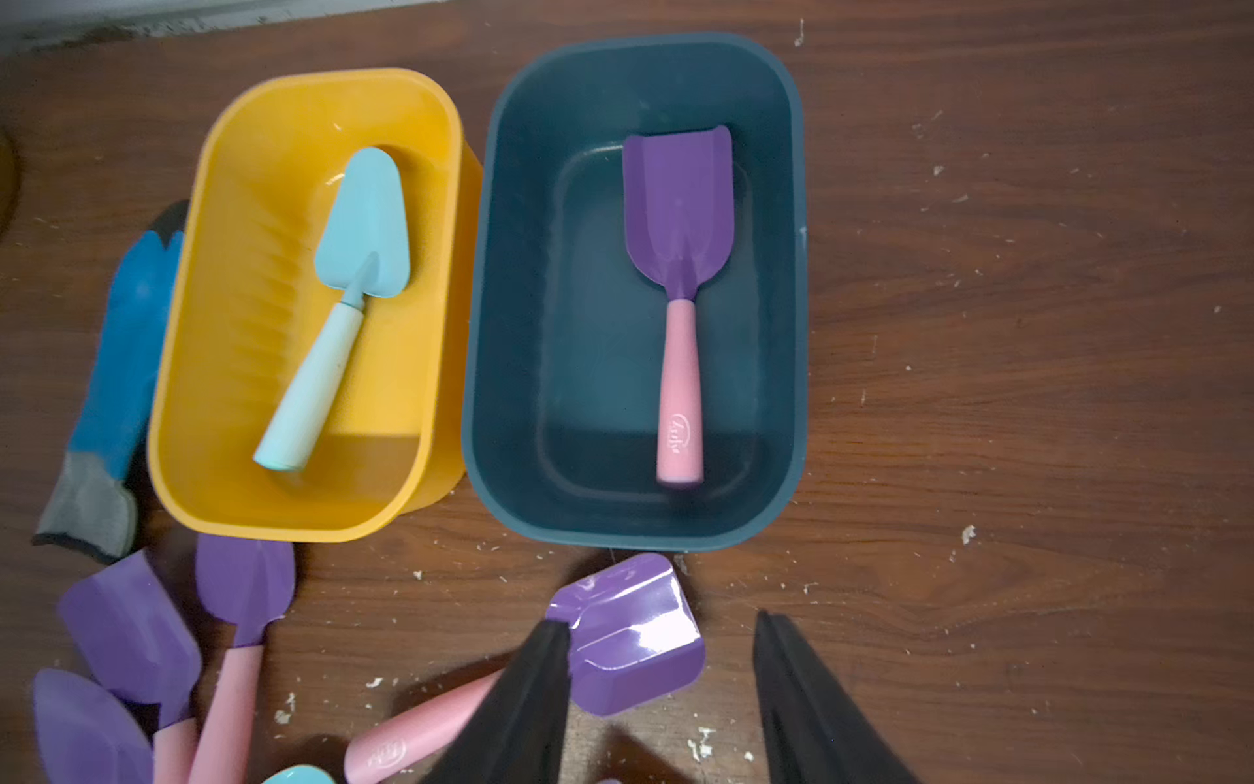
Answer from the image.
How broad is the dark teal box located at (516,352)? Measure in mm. 166
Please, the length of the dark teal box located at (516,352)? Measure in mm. 247
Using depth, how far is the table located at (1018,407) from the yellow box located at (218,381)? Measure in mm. 469
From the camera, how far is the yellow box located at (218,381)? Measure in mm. 261
